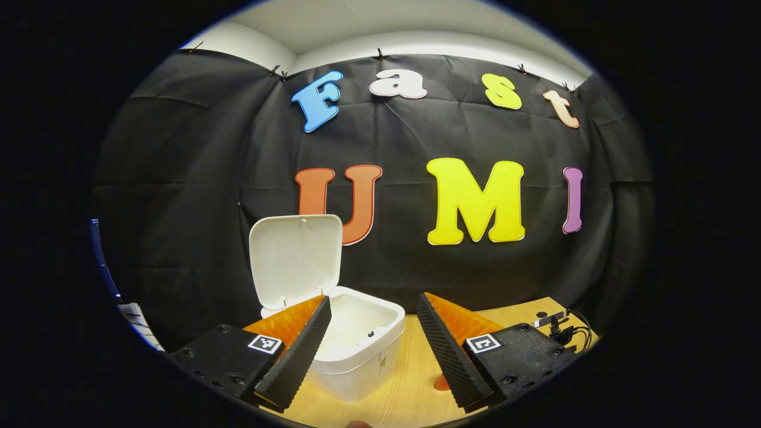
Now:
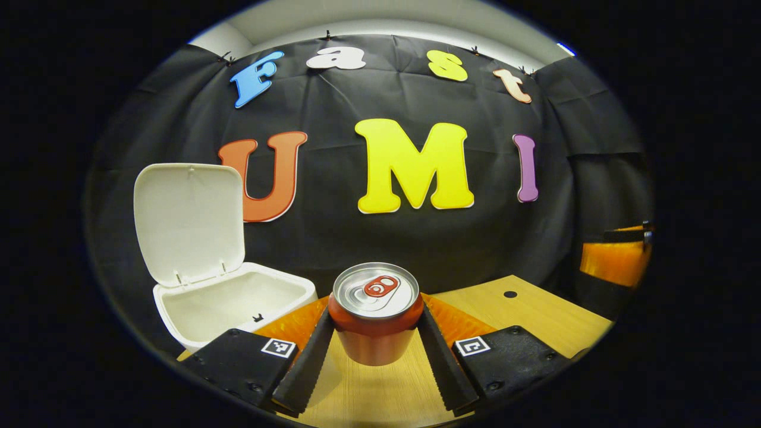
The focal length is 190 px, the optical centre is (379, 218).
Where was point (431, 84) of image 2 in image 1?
[490, 114]
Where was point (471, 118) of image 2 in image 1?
[526, 151]
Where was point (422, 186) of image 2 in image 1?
[482, 223]
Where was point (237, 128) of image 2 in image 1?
[310, 153]
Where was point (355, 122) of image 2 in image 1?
[426, 160]
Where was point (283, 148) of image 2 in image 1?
[361, 181]
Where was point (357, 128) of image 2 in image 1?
[428, 167]
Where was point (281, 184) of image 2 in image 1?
[360, 214]
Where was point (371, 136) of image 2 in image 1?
[441, 176]
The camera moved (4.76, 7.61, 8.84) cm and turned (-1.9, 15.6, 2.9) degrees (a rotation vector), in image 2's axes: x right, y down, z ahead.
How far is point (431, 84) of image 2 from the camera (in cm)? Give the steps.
Match in image 1: (490, 114)
Lens distortion: too large to triangulate
Depth by eye ≈ 48.5 cm
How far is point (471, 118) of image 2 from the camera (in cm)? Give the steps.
Match in image 1: (526, 151)
Lens distortion: too large to triangulate
Depth by eye ≈ 49.6 cm
